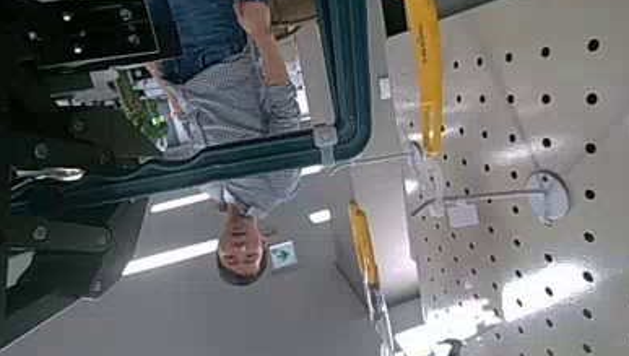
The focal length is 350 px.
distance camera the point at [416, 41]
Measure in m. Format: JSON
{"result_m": 0.205}

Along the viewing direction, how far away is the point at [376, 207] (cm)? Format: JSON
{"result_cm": 244.9}

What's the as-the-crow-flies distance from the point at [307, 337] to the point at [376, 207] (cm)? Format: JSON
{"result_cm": 131.1}

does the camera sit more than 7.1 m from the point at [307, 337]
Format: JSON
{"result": false}

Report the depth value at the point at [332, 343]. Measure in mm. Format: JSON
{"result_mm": 2880}

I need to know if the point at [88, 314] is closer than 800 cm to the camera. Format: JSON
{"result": true}

